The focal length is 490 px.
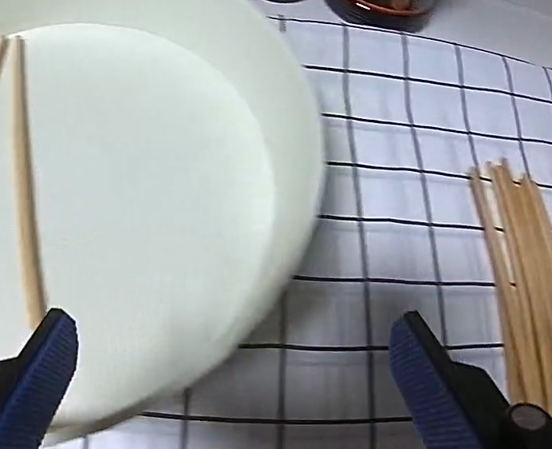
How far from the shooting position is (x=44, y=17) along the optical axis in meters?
0.285

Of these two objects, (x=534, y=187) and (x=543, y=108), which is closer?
(x=534, y=187)

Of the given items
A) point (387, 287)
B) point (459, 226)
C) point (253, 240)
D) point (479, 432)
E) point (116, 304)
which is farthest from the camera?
point (459, 226)

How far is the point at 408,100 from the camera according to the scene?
336 millimetres

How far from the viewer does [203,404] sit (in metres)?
0.224

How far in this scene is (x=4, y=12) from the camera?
268 millimetres

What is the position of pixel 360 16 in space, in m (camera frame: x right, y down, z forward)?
(0.070, -0.164, 0.362)

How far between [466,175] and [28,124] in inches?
11.10

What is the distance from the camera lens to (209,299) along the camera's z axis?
227mm

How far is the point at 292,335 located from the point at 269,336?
0.012m

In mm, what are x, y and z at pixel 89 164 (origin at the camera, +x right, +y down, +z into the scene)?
(-100, -32, 249)

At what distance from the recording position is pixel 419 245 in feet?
0.933

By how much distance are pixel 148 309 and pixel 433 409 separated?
156mm

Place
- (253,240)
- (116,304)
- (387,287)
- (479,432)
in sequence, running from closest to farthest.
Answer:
(479,432)
(116,304)
(253,240)
(387,287)

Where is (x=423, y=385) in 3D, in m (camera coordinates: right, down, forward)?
(0.032, 0.034, 0.098)

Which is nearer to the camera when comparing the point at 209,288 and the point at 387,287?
the point at 209,288

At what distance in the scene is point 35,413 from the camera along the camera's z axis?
8.4 cm

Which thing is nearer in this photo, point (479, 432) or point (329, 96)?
point (479, 432)

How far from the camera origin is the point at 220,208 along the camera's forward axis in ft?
0.822

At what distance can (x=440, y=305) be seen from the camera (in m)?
0.268

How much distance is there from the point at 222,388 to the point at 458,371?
16.0cm

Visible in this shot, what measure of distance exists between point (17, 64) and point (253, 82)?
0.154 metres

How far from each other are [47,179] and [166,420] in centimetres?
13.9
